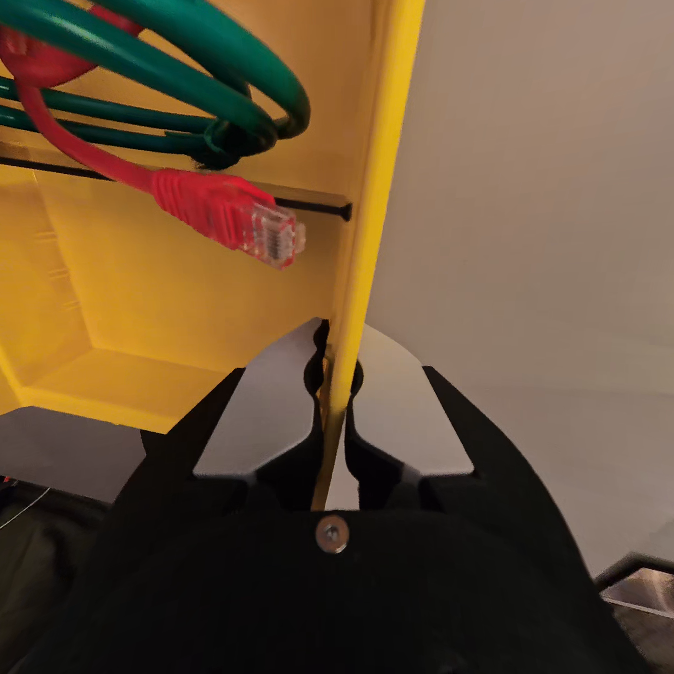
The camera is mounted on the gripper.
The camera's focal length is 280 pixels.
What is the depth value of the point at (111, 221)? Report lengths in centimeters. 16.7 cm
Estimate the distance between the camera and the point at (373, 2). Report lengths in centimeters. 9.9 cm
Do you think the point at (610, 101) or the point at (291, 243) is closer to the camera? the point at (291, 243)
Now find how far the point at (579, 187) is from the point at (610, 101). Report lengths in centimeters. 3.1 cm
